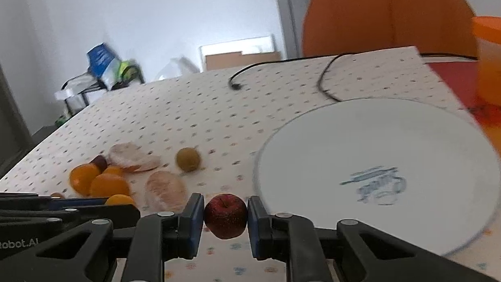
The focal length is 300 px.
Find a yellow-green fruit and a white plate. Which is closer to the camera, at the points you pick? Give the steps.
Yellow-green fruit: pixel (188, 160), depth ~ 31.8 cm
White plate: pixel (402, 167), depth ~ 24.0 cm
Depths: 24.0 < 31.8
Closer: white plate
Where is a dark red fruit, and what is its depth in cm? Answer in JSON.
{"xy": [224, 215], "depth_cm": 11.9}
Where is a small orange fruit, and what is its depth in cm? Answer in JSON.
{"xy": [105, 185], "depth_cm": 27.8}
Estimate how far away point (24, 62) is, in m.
2.161
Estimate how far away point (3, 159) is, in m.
2.197
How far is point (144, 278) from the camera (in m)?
0.060
